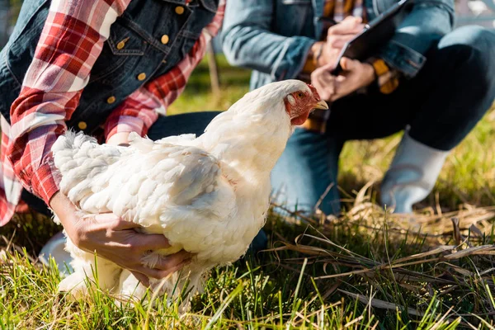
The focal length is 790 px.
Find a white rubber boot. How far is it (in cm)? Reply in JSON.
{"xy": [411, 175], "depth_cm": 193.2}
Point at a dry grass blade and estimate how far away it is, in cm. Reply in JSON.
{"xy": [380, 303], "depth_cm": 126.7}
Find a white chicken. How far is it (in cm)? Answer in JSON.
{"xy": [183, 186], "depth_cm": 119.8}
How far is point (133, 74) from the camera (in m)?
1.50
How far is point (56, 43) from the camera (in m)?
1.30
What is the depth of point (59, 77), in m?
1.30
